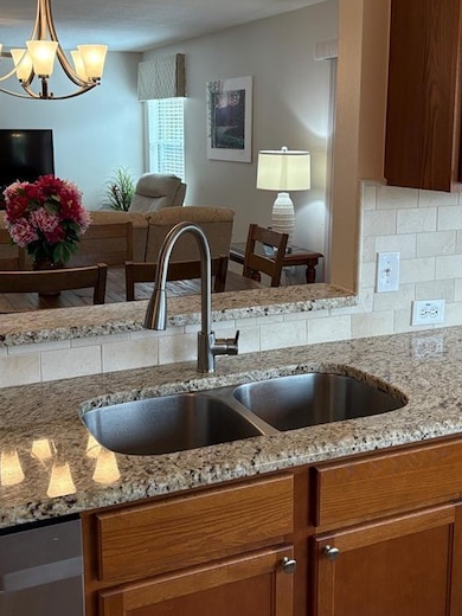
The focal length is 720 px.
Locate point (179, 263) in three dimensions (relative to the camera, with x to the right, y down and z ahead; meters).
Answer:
(-0.21, -0.19, 3.01)

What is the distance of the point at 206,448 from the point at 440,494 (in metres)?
0.59

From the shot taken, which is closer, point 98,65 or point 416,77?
point 416,77

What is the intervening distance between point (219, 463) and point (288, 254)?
393 cm

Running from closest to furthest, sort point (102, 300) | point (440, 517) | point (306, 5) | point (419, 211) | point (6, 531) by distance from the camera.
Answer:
1. point (6, 531)
2. point (440, 517)
3. point (419, 211)
4. point (102, 300)
5. point (306, 5)

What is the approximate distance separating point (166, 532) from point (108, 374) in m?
0.61

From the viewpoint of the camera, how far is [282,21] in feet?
19.1

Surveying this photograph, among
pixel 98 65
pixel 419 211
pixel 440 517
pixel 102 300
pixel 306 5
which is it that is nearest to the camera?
pixel 440 517

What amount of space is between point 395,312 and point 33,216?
4.99 ft

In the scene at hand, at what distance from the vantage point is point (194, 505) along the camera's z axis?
1407 mm

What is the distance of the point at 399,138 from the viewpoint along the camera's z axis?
2.06 m

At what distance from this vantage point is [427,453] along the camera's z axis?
5.35 feet

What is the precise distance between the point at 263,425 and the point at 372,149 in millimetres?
956

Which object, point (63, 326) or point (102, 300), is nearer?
point (63, 326)

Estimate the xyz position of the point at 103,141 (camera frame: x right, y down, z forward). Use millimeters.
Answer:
(-1669, -2185, 9377)

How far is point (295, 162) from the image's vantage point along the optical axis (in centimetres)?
521

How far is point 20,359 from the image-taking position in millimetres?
1831

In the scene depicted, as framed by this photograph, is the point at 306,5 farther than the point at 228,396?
Yes

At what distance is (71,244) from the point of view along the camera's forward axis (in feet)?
10.1

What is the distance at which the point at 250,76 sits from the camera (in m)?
6.38

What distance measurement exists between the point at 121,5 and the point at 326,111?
189cm

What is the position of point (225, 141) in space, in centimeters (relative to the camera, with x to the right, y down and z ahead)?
(-5, -163, 697)

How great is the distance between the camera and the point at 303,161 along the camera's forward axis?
5.23 metres
